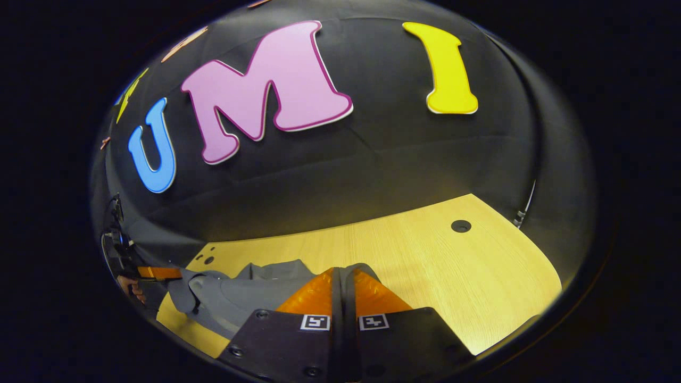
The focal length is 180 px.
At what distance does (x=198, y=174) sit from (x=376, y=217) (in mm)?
508

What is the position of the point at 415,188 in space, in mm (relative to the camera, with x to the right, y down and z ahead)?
(191, -21, 413)

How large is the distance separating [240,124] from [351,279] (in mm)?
347

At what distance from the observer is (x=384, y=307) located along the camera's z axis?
7.6 centimetres

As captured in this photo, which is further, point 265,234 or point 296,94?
point 265,234

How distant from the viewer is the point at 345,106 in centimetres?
27.3

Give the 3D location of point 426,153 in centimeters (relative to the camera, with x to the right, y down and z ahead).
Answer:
(19.6, -11.0, 35.0)

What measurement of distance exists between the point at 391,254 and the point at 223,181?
17.38 inches

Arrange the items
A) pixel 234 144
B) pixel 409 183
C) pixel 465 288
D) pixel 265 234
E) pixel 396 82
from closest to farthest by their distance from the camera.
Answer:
pixel 465 288
pixel 396 82
pixel 234 144
pixel 409 183
pixel 265 234

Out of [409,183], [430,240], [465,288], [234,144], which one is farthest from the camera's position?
[409,183]

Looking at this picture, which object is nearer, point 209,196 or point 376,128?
point 376,128

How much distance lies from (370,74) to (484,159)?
40.8 cm

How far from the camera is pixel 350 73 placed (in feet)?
0.775

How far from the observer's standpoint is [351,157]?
1.137 feet

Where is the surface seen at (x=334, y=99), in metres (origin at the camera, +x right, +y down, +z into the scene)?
(-0.013, -0.198, 0.263)

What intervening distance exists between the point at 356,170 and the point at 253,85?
29.9cm

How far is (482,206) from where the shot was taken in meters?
0.372

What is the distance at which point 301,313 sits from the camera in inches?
2.83

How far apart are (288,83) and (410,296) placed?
47.7 centimetres

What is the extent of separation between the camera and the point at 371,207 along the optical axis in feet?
1.460

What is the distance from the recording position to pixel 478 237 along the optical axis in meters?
0.289

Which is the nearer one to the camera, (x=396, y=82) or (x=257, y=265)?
(x=396, y=82)

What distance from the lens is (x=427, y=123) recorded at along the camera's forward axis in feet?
0.992
